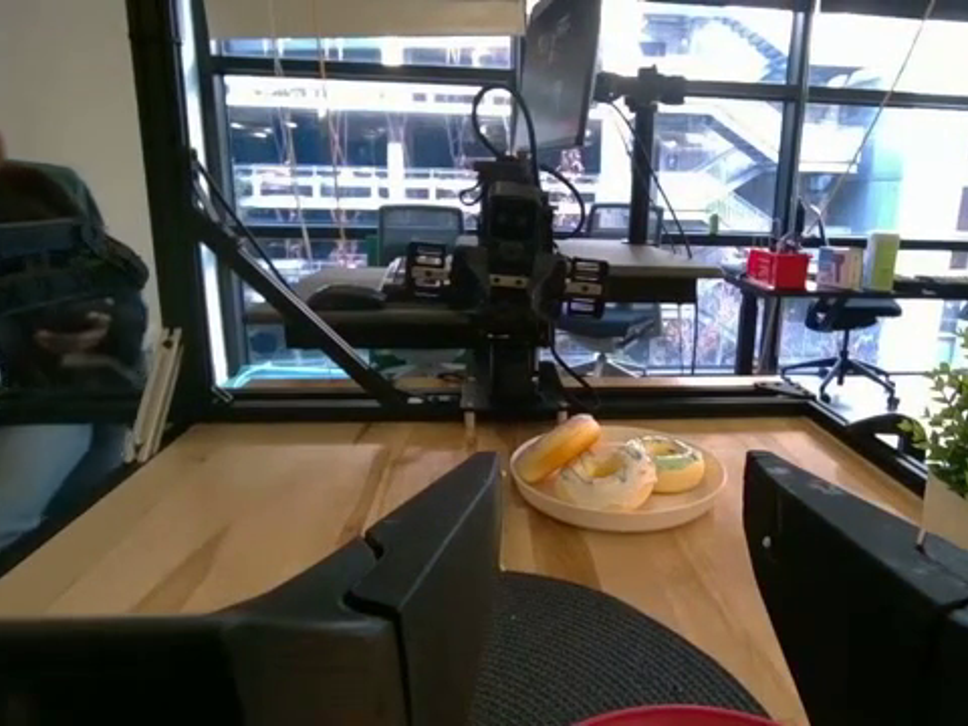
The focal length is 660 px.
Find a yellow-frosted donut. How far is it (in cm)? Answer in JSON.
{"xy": [571, 436], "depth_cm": 56.0}
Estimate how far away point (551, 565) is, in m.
0.466
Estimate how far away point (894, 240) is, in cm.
237.9
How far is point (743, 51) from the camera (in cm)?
336.0
